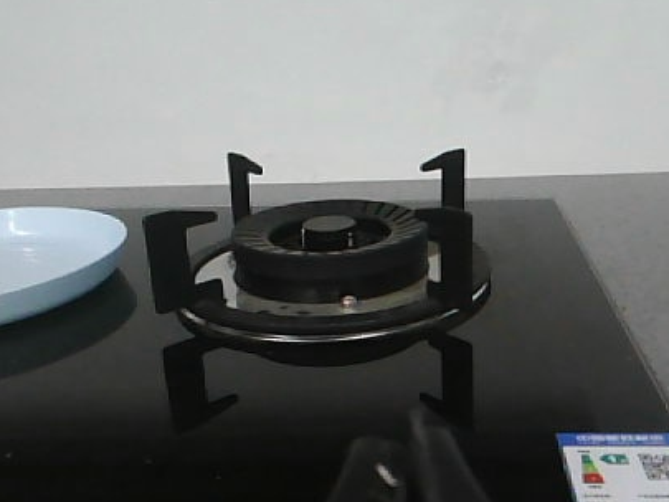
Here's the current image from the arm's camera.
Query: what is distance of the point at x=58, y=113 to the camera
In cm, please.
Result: 74.5 cm.
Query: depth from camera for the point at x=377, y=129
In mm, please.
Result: 723 mm.
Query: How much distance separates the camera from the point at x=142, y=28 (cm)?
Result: 71.2 cm.
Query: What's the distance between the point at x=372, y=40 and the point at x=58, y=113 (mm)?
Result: 286 mm.
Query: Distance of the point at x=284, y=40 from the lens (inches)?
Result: 27.7 in.
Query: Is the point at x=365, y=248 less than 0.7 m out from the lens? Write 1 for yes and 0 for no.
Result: 1
